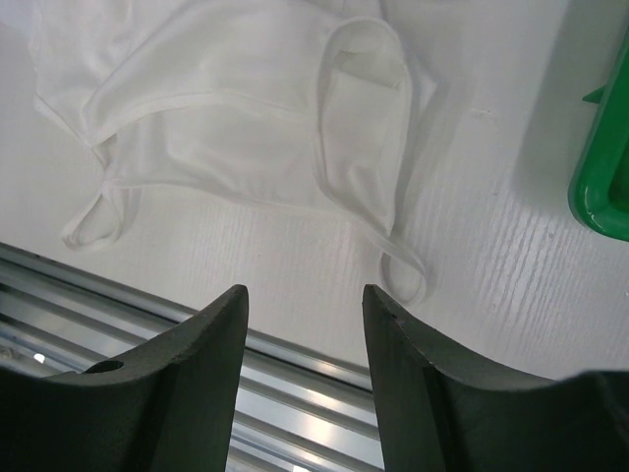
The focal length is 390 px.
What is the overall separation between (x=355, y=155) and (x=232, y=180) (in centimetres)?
8.9

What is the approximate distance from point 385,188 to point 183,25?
159mm

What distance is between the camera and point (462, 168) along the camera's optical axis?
0.23 metres

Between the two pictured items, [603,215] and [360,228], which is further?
[360,228]

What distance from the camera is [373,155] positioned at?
240 mm

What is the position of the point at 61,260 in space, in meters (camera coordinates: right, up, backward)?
(-0.221, -0.018, -0.332)

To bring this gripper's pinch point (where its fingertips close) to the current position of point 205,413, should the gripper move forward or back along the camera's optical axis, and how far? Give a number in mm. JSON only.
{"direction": "back", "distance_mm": 62}

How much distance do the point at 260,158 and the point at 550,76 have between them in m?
0.18

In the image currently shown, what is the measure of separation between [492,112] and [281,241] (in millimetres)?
153

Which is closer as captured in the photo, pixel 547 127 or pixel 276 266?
pixel 547 127

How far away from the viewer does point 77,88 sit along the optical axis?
28.8 cm

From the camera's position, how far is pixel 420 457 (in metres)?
0.07

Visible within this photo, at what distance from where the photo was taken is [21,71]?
0.32 m

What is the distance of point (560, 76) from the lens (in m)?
0.21

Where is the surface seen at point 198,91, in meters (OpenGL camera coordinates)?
(-0.082, 0.104, -0.270)

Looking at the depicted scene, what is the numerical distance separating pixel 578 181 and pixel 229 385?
159 millimetres

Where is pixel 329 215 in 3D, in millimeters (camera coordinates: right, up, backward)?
(10, 16, -255)

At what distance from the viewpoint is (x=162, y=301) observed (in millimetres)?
308

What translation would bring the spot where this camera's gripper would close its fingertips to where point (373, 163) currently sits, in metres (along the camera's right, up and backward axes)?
(0.041, 0.067, -0.092)

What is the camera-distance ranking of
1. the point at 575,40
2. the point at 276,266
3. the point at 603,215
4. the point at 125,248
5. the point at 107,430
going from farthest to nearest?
1. the point at 125,248
2. the point at 276,266
3. the point at 575,40
4. the point at 603,215
5. the point at 107,430

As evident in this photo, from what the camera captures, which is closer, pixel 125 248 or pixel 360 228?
pixel 360 228

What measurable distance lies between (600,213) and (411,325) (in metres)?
0.11

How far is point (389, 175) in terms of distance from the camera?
24.0cm

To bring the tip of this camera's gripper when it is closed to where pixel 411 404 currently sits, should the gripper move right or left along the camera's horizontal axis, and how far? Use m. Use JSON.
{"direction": "right", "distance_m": 0.024}

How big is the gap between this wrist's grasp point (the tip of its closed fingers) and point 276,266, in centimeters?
12.5

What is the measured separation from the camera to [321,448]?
27.9 cm

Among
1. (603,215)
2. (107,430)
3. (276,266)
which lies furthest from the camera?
(276,266)
